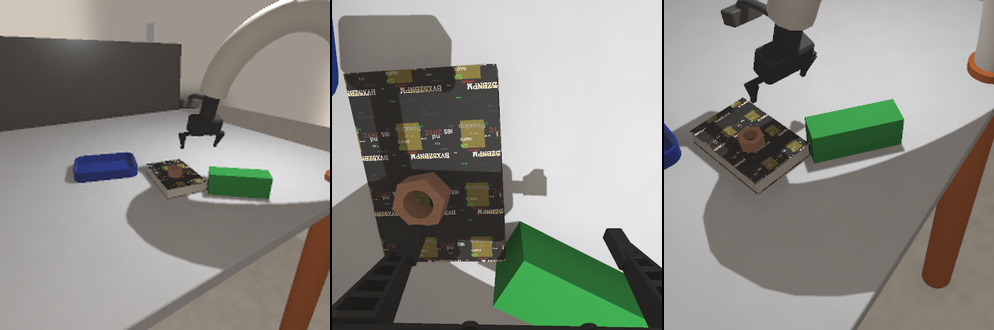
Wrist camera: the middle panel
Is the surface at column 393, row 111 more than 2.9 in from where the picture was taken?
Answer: Yes
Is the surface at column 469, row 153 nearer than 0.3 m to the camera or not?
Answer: Yes
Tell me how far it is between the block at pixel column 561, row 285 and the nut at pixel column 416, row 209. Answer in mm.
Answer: Around 133 mm, point to point.
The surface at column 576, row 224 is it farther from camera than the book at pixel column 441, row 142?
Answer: Yes
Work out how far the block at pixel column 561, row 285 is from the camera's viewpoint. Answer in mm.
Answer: 163 mm.
